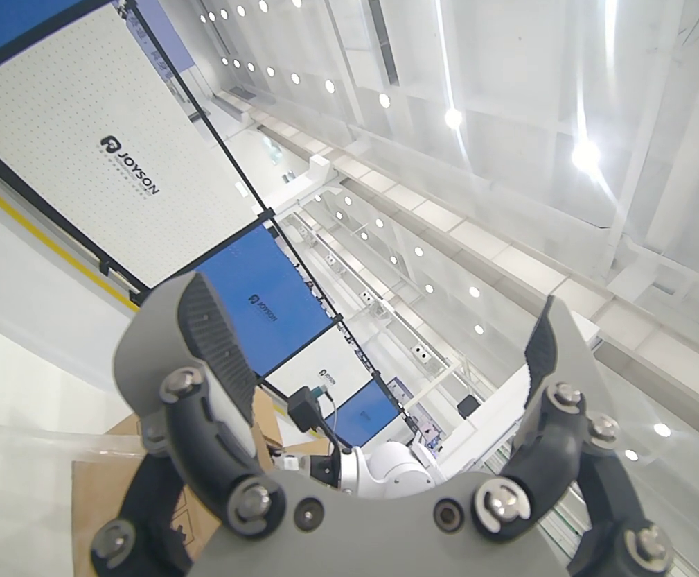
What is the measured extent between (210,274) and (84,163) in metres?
1.05

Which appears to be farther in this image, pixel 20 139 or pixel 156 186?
pixel 156 186

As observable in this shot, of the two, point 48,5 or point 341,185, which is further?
point 341,185

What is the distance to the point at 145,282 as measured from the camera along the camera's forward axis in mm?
2453

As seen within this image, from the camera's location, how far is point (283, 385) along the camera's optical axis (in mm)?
3805

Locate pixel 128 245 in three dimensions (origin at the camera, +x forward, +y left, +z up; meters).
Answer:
(2.265, 1.461, 0.282)

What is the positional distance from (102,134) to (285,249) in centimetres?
142.6

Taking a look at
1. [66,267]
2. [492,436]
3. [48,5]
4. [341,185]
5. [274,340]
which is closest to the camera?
[48,5]

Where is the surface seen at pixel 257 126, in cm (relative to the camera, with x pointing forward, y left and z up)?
(940.4, 260.8, 457.9)

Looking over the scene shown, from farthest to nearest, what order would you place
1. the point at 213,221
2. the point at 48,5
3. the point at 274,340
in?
the point at 274,340 > the point at 213,221 > the point at 48,5

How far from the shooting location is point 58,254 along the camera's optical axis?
1.95 meters

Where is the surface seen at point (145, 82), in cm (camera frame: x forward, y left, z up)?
(185.4, 114.6, 114.9)

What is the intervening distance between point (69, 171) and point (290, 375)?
264.8 centimetres

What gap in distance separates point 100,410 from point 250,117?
1047.3cm

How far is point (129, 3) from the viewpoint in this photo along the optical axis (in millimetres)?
1671

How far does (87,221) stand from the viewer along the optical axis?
6.819 ft

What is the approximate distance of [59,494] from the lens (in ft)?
1.33

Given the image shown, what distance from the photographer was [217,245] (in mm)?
2570

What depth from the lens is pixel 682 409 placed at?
4.52m

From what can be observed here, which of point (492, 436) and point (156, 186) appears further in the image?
point (492, 436)

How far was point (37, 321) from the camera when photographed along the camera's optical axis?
1.50 m

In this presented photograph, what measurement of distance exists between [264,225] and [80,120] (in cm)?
124.6

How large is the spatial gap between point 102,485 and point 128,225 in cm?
222.1
